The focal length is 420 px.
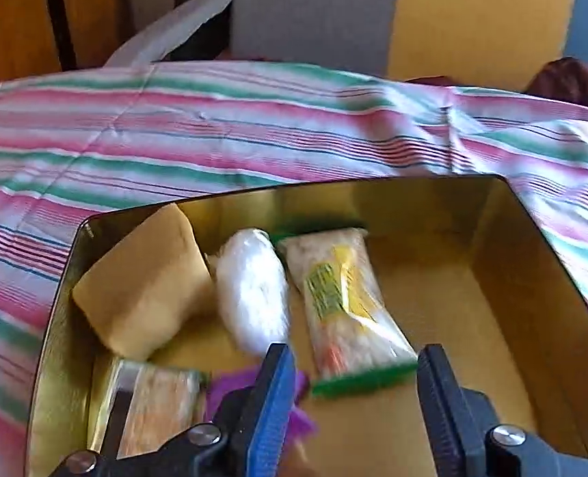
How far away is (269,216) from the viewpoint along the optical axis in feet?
0.858

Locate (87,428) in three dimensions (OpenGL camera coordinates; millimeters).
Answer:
(-117, -102, -195)

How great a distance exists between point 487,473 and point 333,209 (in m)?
0.207

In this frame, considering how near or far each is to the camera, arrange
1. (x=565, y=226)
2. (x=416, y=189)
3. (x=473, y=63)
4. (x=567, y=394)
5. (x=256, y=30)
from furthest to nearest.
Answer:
(x=256, y=30) > (x=473, y=63) > (x=565, y=226) > (x=416, y=189) > (x=567, y=394)

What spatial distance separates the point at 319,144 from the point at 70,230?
0.740ft

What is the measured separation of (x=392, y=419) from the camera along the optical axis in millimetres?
201

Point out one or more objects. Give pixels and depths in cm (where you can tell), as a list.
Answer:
- yellow-green snack packet (347, 305): 21.7 cm
- gold tin (556, 272): 19.8 cm
- flat packet (156, 405): 18.9 cm
- purple wrapper (299, 422)
- yellow sponge (138, 292): 20.8 cm

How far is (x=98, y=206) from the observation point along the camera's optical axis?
0.327 m

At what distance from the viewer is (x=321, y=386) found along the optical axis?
8.19 inches

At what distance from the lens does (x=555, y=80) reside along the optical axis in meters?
0.538

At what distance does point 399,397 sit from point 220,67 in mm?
386

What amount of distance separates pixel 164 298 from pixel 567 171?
0.360 m

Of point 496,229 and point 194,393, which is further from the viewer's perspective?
point 496,229

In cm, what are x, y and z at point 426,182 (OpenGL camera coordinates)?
(8.2, 3.5, -25.0)

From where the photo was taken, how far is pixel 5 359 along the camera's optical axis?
9.10 inches

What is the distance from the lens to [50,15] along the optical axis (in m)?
0.865

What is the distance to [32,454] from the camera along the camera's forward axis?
14.3 cm

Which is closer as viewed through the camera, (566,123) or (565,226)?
(565,226)
